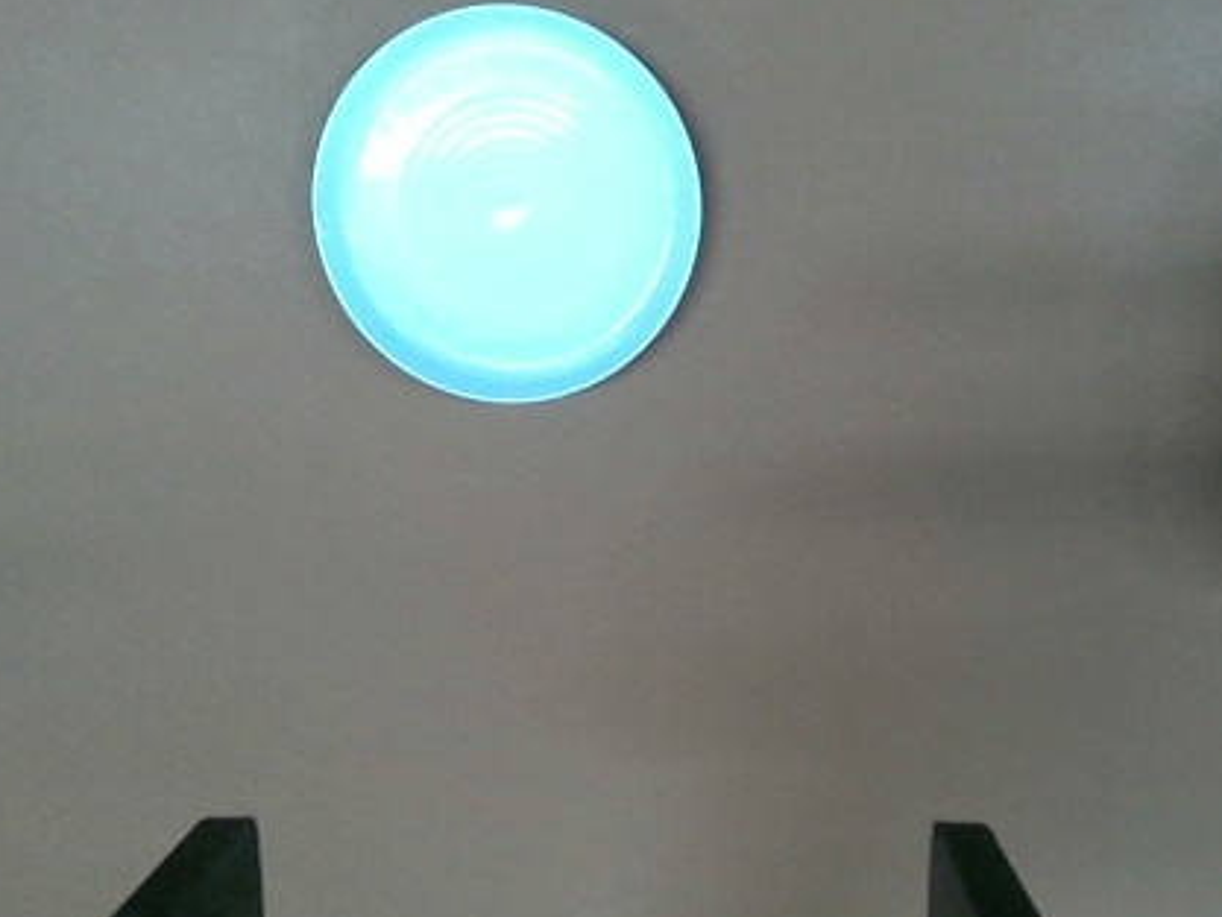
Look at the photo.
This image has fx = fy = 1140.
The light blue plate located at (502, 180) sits 54.5 centimeters from the camera.
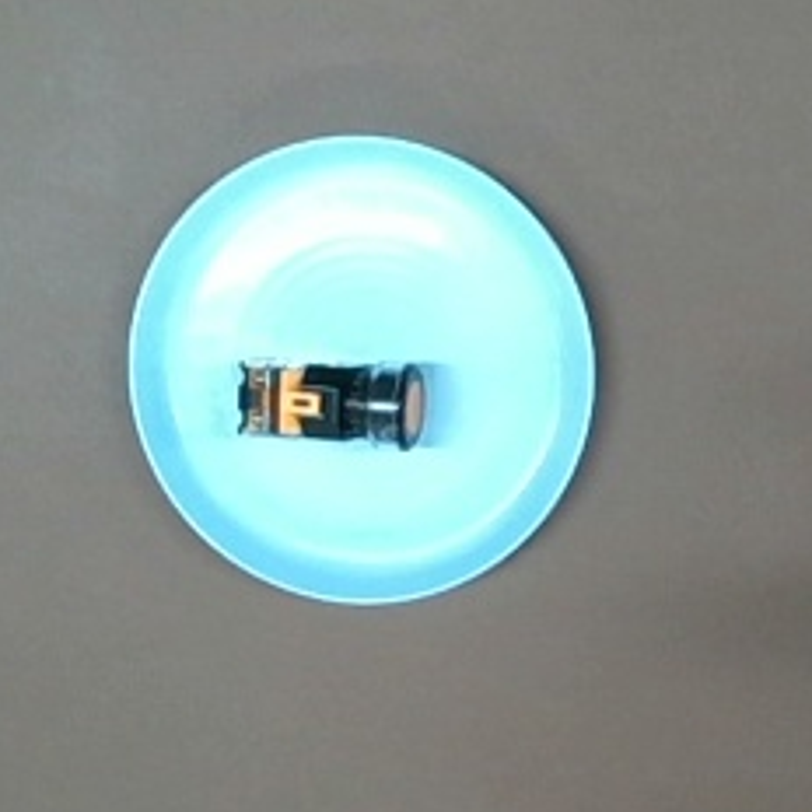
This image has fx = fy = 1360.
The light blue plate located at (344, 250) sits 54.2 centimeters from the camera.
